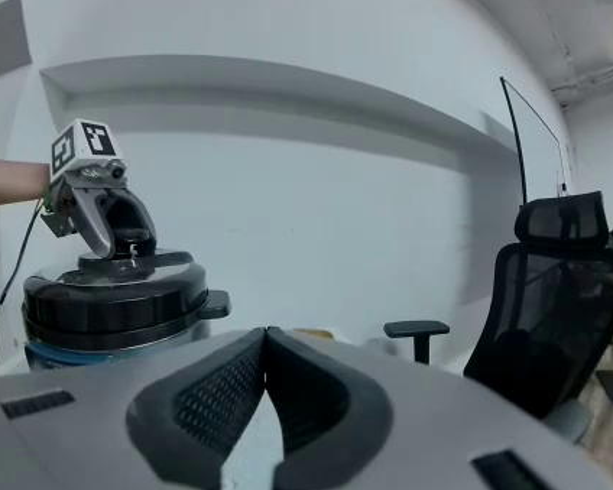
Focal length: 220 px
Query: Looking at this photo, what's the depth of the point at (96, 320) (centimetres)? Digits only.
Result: 13.7
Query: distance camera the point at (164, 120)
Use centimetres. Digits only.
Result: 48.1
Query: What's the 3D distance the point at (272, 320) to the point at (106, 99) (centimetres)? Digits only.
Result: 86.5
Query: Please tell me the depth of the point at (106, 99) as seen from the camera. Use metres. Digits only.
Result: 0.396
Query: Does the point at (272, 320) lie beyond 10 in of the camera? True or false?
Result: True.
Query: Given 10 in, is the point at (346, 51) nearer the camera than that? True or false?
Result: False.
